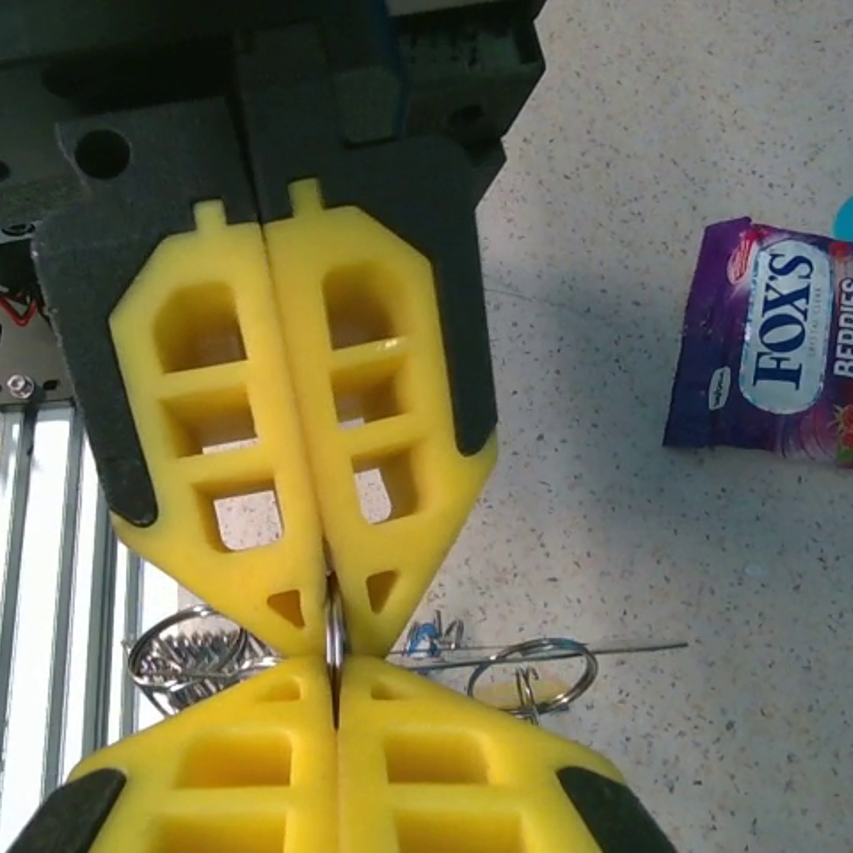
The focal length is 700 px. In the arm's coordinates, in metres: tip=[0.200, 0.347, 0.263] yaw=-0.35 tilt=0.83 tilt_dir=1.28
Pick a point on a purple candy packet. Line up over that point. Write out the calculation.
Purple candy packet: at (784, 368)
Where the gripper would land: (372, 697)
Offset right in the picture ≈ 0.203 m
Offset up in the picture ≈ 0.147 m
Picture right, in the arm's axes = (cos(yaw), sin(yaw)) = (cos(-0.35), sin(-0.35)) = (0.939, -0.343)
Picture up, in the arm's axes = (-sin(yaw), cos(yaw)) = (0.343, 0.939)
Move = offset right · picture right + offset up · picture up = 0.203 · (0.939, -0.343) + 0.147 · (0.343, 0.939) = (0.241, 0.068) m
New position = tip + move = (0.200, 0.347) + (0.241, 0.068) = (0.441, 0.415) m
Distance to move = √(0.241² + 0.068²) = 0.250 m
Lined up to begin with (within 0.02 m)? 0.250 ≥ 0.02, so no
